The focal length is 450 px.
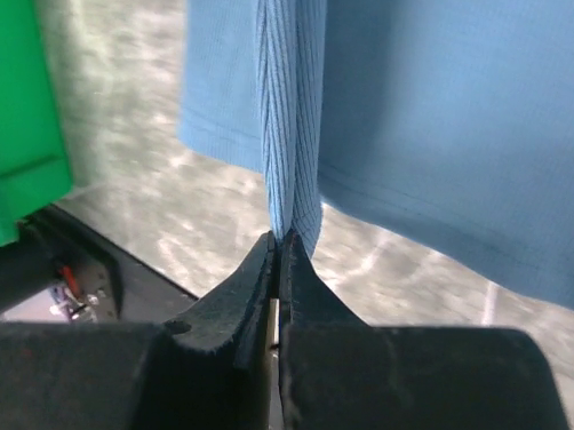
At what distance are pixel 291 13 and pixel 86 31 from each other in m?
0.16

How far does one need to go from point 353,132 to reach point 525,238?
0.07 meters

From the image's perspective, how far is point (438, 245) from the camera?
0.16 metres

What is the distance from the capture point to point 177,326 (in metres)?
0.08

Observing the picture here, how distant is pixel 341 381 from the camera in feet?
0.10

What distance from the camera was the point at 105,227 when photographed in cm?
33.2

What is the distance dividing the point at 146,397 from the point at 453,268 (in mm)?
144

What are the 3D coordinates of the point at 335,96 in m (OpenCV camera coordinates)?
(0.017, -0.042, 0.157)

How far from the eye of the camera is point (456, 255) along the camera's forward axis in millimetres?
157

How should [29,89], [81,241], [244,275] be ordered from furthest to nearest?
[81,241] → [29,89] → [244,275]

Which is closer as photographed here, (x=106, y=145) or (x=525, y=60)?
(x=525, y=60)

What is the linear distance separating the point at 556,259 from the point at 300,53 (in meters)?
0.10

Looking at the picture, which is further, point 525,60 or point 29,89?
point 29,89

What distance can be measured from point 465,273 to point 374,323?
0.05 meters

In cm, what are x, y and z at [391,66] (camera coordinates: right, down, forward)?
(3.4, -4.8, 14.1)

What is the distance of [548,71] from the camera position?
11.4 centimetres

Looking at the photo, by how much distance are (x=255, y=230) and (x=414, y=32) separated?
123 millimetres

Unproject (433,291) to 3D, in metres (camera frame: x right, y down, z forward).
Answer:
(0.056, 0.029, 0.170)

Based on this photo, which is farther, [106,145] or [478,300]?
[106,145]

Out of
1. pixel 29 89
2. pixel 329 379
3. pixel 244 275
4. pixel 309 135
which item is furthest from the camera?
pixel 29 89

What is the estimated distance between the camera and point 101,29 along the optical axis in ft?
0.75

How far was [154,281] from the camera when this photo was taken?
315mm

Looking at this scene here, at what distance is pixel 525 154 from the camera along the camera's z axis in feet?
0.42
